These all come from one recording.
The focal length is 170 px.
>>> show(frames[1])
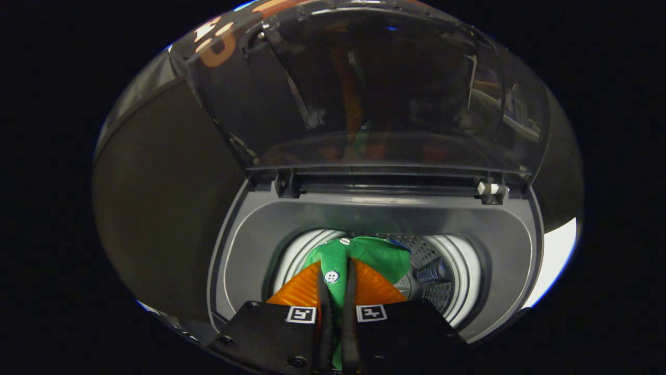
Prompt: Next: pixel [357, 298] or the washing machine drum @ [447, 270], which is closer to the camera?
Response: pixel [357, 298]

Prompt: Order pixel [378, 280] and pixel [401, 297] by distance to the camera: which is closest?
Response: pixel [401, 297]

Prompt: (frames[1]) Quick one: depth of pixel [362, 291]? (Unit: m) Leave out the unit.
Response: 0.091

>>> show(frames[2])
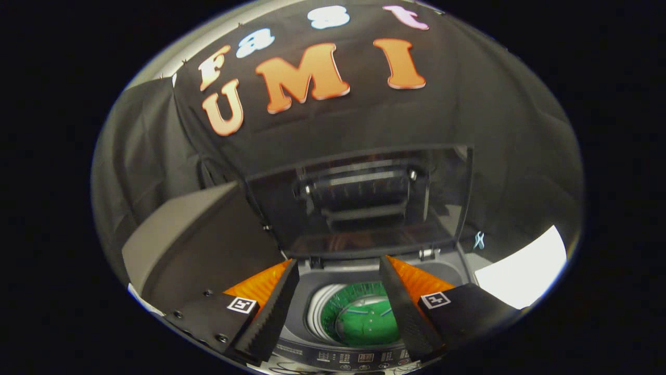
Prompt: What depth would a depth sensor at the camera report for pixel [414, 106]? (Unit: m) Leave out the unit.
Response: 0.562

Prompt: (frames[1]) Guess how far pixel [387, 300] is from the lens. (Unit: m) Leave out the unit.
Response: 0.077

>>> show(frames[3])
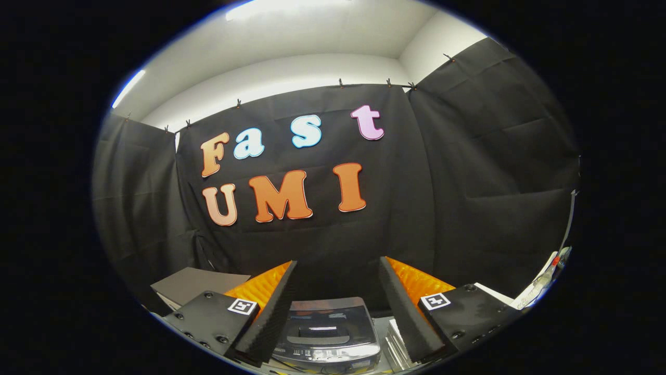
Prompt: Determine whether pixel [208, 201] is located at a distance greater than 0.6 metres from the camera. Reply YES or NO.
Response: YES

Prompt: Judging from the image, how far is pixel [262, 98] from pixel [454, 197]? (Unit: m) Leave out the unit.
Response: 1.615

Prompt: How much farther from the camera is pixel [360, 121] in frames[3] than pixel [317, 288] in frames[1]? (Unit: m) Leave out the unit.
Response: 0.954

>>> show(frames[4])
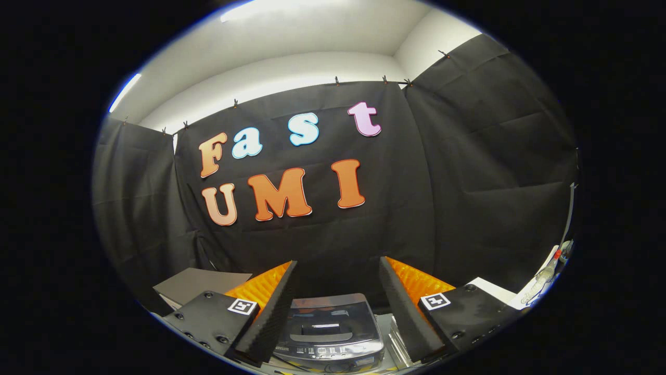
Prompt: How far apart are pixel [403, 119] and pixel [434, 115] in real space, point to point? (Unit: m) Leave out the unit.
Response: 0.246

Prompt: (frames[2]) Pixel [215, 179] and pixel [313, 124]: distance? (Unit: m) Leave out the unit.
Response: 0.784

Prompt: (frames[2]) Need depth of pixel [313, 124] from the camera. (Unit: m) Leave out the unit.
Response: 0.676

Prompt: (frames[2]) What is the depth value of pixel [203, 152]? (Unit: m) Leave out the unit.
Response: 0.804

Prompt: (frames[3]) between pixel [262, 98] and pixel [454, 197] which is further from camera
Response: pixel [262, 98]

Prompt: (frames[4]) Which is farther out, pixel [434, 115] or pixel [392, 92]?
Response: pixel [392, 92]

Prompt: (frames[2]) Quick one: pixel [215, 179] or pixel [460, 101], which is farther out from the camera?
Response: pixel [215, 179]

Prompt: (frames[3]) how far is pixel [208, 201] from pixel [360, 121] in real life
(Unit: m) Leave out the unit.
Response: 1.274

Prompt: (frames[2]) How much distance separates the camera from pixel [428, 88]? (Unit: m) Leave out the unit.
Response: 0.501

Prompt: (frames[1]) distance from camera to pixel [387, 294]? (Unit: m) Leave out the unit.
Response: 0.084

